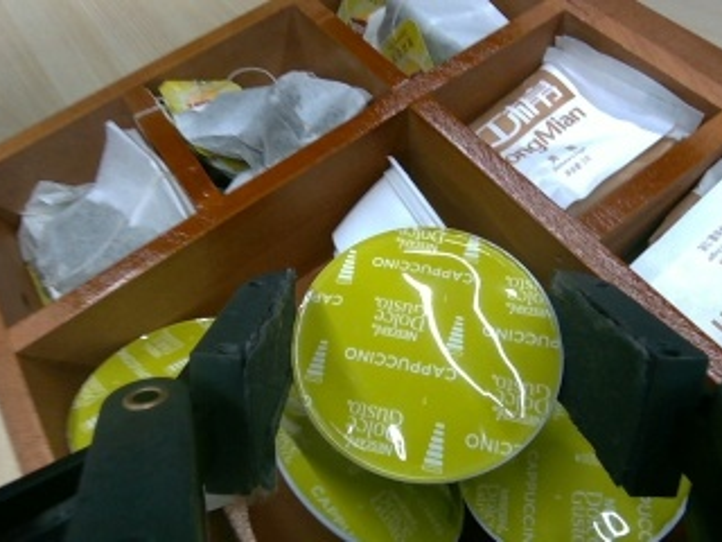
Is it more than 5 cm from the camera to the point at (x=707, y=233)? Yes.
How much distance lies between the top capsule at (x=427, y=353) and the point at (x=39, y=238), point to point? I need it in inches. 5.3 in.
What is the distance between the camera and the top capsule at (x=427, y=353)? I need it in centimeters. 8.1 cm.
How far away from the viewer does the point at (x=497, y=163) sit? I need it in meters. 0.128 m.
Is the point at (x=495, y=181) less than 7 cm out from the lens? No.
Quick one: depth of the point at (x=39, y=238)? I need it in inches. 6.1 in.
